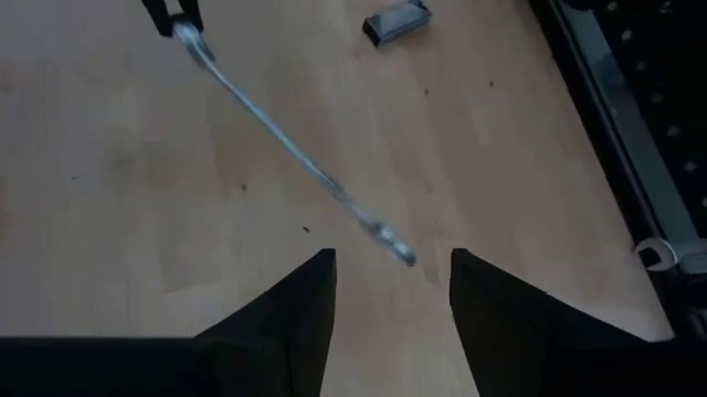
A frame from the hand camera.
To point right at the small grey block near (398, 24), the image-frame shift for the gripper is up.
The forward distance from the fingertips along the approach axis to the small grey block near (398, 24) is twenty-five centimetres.
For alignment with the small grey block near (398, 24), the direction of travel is right.
